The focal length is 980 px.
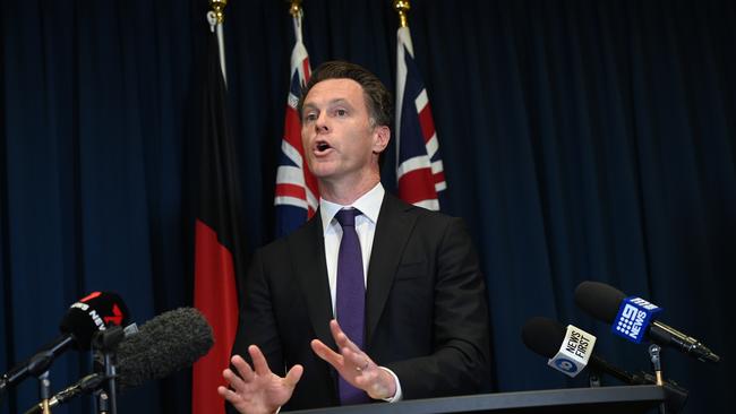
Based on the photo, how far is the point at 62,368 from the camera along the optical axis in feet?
13.5

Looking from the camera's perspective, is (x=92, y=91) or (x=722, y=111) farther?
(x=722, y=111)

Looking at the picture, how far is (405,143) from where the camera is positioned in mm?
4770

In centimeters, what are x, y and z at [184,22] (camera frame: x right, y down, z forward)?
(-90, -91, 482)

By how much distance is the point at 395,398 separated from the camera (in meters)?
2.43

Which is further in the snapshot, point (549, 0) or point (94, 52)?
point (549, 0)

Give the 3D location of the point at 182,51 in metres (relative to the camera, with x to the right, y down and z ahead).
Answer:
(-0.90, -0.76, 4.79)

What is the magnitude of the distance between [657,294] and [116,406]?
12.2 ft

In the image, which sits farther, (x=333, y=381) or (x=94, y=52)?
(x=94, y=52)

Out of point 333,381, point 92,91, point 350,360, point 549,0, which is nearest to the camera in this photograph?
point 350,360

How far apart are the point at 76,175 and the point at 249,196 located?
810mm

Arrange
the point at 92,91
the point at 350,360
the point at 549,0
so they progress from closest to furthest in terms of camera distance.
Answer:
the point at 350,360 < the point at 92,91 < the point at 549,0

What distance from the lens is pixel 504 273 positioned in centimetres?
495

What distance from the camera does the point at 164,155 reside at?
4625 mm

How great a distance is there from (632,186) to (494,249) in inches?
34.9

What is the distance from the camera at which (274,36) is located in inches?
197

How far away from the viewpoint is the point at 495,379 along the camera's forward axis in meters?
4.91

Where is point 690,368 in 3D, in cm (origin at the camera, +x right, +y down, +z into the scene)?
(170, 85, 519)

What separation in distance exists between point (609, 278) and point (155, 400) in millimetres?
2424

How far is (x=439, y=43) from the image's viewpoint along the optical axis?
5176mm

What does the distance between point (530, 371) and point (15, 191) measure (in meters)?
2.56

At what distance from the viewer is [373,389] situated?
7.64 feet

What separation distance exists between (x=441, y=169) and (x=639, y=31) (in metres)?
1.53
